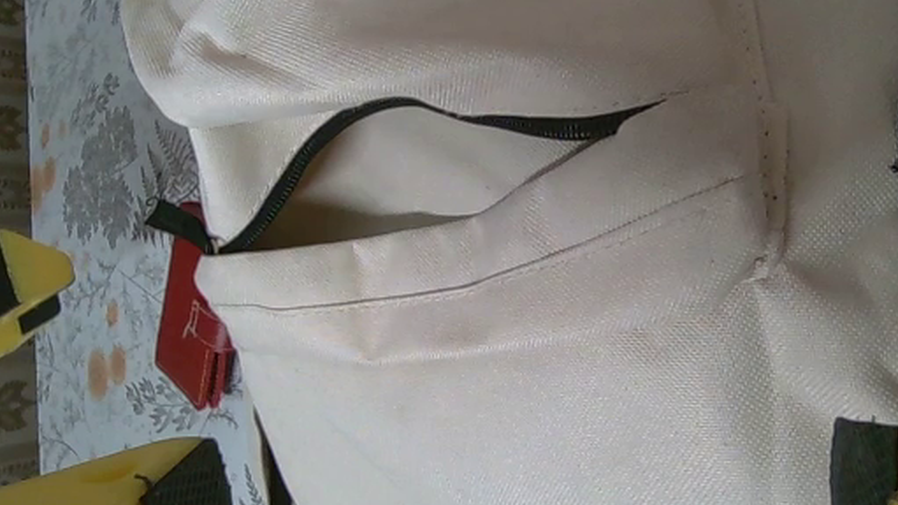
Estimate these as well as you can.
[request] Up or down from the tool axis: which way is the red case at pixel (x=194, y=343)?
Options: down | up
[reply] down
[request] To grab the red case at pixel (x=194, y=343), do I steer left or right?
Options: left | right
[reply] left
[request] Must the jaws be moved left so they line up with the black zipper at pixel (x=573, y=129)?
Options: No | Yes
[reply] No
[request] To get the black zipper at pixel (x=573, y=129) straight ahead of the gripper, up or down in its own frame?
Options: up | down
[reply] up
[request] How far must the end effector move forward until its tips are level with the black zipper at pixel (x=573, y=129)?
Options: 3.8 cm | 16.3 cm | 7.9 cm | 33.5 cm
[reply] 7.9 cm
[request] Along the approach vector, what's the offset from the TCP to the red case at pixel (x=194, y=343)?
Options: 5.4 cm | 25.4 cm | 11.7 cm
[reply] 25.4 cm
